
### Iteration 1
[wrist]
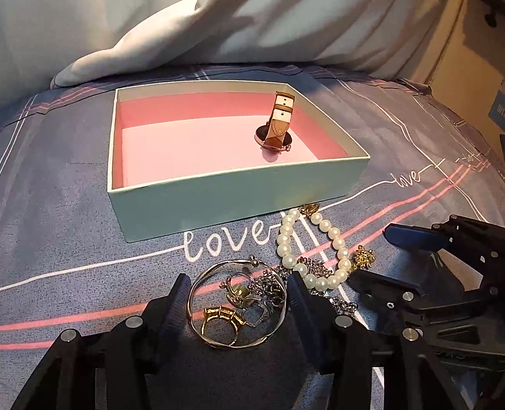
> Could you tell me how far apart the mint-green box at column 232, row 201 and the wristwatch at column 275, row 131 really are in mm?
That's roughly 89 millimetres.
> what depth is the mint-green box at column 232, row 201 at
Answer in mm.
153 millimetres or so.
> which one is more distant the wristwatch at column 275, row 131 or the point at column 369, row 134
It's the point at column 369, row 134.

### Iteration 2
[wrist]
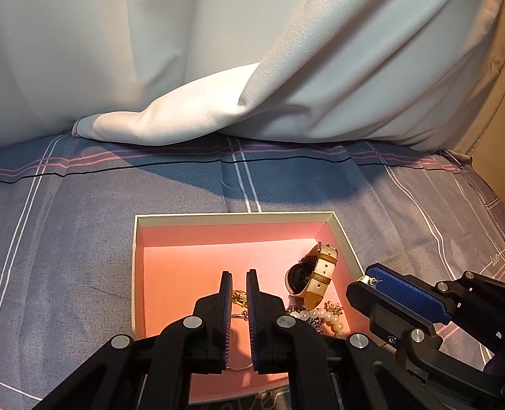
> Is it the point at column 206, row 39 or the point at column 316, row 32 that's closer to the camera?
Going with the point at column 316, row 32.
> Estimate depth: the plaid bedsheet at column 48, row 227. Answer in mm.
It's about 202 millimetres away.
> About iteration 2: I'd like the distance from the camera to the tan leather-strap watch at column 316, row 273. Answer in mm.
Estimated at 186 millimetres.

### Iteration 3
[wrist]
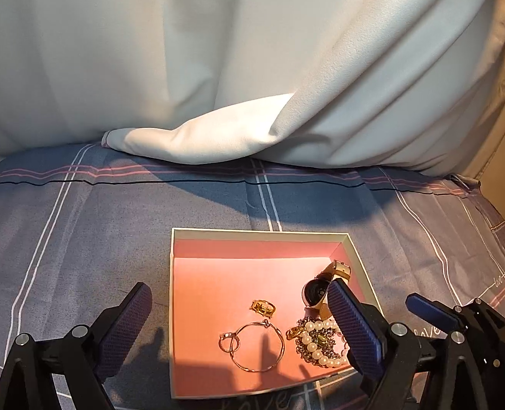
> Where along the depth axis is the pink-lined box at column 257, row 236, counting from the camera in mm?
239 millimetres or so.
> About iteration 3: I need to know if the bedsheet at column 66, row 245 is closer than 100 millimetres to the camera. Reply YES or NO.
NO
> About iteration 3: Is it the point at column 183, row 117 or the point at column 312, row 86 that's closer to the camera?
The point at column 312, row 86 is closer.
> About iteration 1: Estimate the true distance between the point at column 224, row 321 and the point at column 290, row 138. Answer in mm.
I get 201 millimetres.
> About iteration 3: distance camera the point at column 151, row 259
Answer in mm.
234 millimetres from the camera.
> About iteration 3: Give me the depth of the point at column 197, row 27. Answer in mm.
It's about 240 millimetres away.
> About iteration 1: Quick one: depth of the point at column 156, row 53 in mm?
Roughly 261 millimetres from the viewpoint.
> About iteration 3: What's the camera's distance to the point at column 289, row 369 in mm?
It's about 183 millimetres away.
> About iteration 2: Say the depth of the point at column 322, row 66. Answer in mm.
Depth: 217 millimetres.
